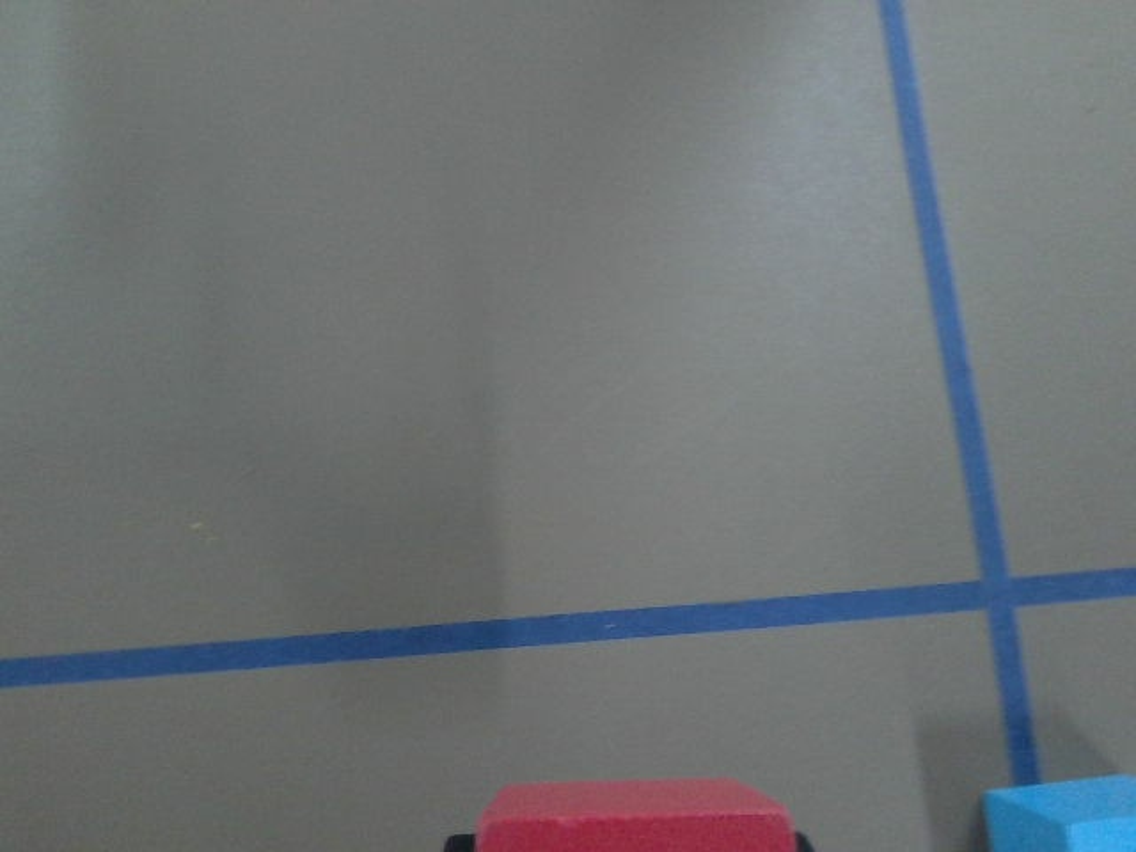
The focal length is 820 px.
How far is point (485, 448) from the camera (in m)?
0.308
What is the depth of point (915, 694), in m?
0.286
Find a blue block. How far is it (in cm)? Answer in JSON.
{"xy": [1087, 815], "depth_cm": 23.4}
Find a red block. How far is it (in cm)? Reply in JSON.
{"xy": [696, 815], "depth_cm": 14.4}
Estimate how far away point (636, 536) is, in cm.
29.9
